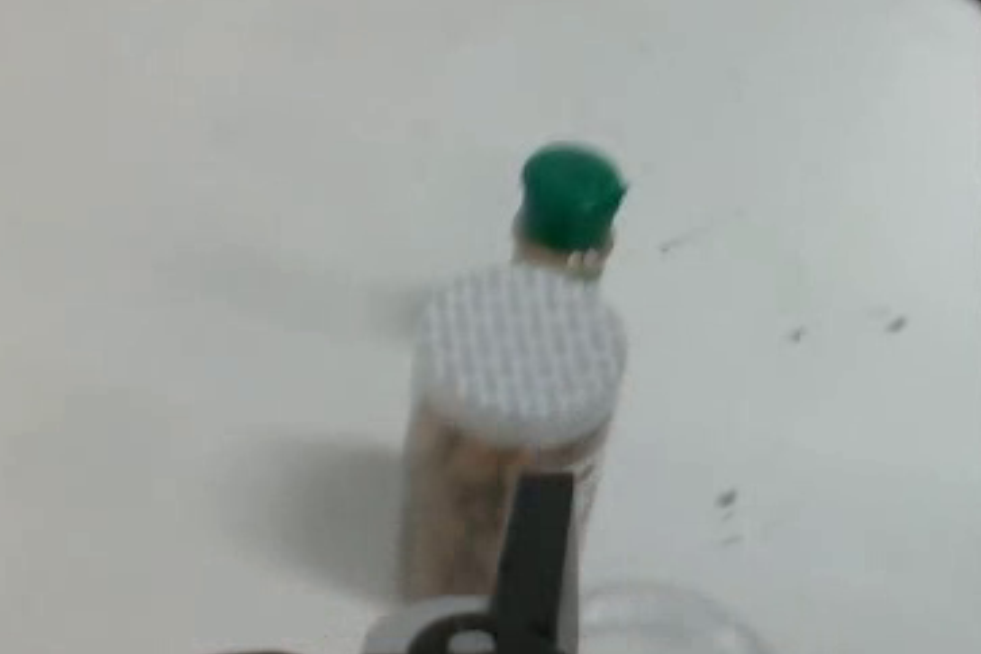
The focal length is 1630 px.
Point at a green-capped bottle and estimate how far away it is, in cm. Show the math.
Pixel: (571, 201)
Edges: (524, 198), (611, 218)
Span in pixels = √((611 − 524)² + (218 − 198)²) = 89 px
Real span ≈ 3.2 cm
Depth = focal length × real span ÷ span in pixels = 1630 × 3.2 ÷ 89 = 58.6 cm
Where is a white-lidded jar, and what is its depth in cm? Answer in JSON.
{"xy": [509, 422], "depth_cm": 47.9}
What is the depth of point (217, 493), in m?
0.583
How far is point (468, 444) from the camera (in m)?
0.494
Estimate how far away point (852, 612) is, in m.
0.597
